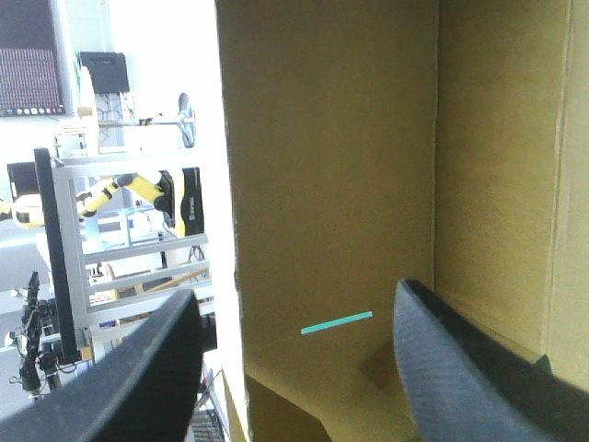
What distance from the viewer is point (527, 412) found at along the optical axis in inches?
2.45

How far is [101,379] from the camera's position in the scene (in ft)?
0.253

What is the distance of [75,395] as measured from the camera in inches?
2.86

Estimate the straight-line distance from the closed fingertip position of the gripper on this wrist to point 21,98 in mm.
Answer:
5362

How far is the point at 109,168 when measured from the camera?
2812mm

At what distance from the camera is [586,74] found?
0.249 m

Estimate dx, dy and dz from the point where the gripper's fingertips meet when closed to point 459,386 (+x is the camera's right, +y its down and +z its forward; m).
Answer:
(0.027, 0.000, -0.042)

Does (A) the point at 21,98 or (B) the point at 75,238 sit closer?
(B) the point at 75,238

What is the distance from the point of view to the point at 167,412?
0.303ft

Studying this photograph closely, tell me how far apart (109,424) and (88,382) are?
1.5cm

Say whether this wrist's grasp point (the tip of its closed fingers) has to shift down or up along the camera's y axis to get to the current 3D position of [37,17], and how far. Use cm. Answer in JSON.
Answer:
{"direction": "up", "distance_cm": 183.9}

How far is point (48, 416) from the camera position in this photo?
66mm

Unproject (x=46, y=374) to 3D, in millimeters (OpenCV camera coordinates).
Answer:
(-1681, 1211, 3163)

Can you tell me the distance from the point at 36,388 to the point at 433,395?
12.268 ft

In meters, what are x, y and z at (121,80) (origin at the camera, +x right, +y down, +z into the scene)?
(-1.816, -1.260, 4.896)

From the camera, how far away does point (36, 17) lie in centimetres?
457.4

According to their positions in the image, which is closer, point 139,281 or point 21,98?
point 139,281

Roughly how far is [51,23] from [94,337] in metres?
3.337

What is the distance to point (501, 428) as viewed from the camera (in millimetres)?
63

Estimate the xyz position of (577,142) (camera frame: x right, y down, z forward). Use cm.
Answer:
(15.8, -3.1, 25.5)

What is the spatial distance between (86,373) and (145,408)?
1.2 centimetres

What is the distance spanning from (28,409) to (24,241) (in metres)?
5.381

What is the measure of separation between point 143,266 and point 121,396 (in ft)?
11.881

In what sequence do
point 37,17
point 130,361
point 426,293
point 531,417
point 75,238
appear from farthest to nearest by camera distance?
point 37,17, point 75,238, point 426,293, point 130,361, point 531,417

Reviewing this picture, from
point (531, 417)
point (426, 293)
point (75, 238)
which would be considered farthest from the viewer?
point (75, 238)

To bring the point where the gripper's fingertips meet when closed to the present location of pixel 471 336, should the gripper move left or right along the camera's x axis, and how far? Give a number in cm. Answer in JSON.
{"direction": "right", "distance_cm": 3.3}

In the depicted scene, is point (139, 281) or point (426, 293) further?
point (139, 281)
